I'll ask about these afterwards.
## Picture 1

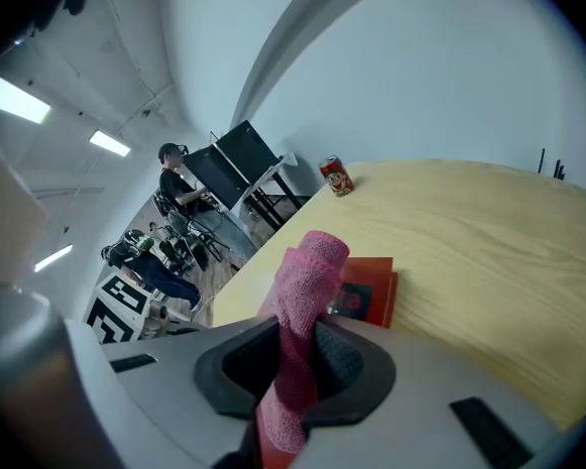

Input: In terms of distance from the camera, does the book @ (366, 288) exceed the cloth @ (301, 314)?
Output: Yes
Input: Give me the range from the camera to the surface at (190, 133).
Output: 120.5 in
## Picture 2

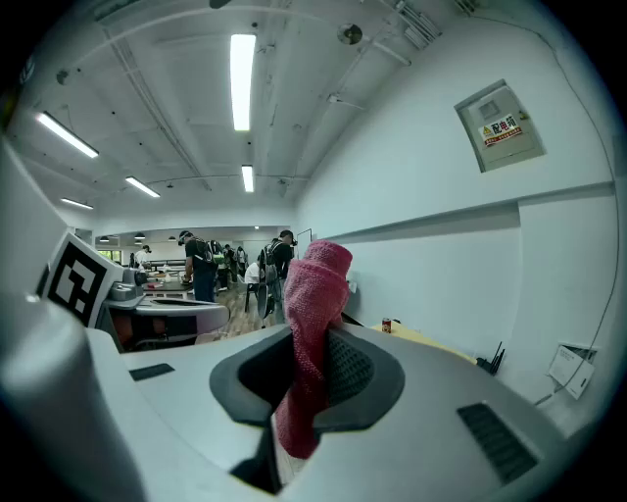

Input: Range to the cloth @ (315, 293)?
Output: 3.7 in
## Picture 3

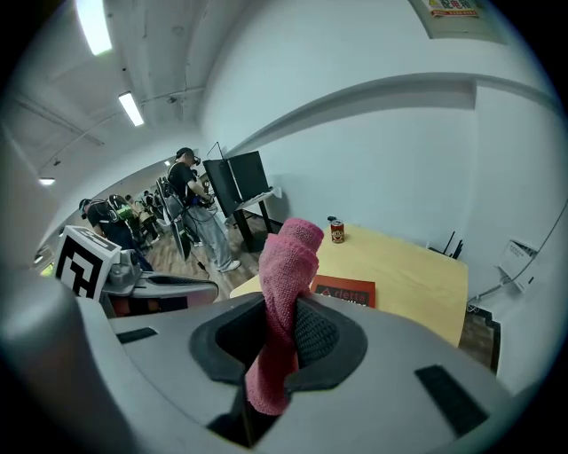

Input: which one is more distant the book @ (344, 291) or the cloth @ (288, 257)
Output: The book
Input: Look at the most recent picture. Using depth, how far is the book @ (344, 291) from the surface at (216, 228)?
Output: 54.3 in
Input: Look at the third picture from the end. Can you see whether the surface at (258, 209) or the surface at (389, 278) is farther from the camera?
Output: The surface at (258, 209)
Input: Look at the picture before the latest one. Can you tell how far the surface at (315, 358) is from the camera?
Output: 3.3 in
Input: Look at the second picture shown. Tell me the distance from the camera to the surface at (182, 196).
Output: 141.5 in
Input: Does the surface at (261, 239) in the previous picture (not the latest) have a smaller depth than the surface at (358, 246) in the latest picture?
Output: No
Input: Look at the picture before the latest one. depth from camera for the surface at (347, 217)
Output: 83.4 in
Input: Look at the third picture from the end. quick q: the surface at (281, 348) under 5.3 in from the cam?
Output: Yes
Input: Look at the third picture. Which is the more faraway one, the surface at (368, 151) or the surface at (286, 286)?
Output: The surface at (368, 151)
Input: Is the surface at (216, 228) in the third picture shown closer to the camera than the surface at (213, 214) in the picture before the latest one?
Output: Yes
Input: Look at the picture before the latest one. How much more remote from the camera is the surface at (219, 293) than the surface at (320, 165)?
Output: 35.8 in
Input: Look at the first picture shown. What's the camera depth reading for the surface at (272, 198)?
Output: 123.4 in
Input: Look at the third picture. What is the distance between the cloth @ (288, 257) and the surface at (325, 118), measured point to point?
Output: 50.3 in
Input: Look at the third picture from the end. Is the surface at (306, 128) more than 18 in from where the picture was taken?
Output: Yes
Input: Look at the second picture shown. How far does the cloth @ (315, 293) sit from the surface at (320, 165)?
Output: 130.8 in
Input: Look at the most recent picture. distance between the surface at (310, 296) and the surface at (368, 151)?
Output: 43.9 in
